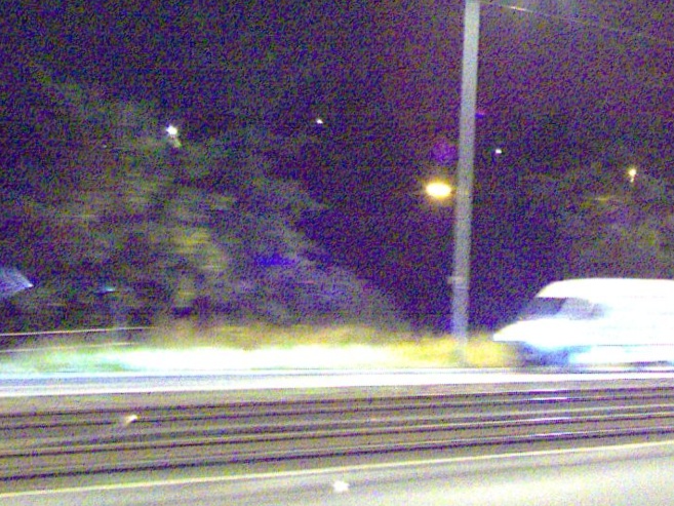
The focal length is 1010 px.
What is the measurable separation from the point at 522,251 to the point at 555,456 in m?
59.4

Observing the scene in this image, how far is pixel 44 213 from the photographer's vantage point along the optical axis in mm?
31403

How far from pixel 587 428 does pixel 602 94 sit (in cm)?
3576

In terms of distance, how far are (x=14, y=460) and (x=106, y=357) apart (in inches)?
658

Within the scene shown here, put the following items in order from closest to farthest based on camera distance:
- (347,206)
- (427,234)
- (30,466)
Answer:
1. (30,466)
2. (427,234)
3. (347,206)

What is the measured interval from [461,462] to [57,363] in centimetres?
1781

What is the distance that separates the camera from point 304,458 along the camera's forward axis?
8.42 meters

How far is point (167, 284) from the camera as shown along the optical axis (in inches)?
1376

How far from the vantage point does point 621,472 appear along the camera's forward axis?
7745 millimetres

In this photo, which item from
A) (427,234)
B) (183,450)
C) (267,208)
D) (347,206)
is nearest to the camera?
(183,450)

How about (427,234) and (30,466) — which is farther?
(427,234)

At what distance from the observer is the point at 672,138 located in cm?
4571

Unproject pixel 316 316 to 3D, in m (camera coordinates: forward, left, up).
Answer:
(41.40, 0.77, -2.53)

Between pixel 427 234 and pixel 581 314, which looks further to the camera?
pixel 427 234

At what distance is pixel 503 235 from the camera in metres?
62.1

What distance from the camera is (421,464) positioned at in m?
7.90

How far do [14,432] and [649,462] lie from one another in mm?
5859

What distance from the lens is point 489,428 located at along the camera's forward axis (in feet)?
35.6

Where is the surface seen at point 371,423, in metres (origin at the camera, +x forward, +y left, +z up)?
(10.55, -0.38, -1.72)

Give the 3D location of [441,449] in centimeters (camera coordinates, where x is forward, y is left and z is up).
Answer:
(809, -85, -153)

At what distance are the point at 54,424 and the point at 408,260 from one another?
128ft

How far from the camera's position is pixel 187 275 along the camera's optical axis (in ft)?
107
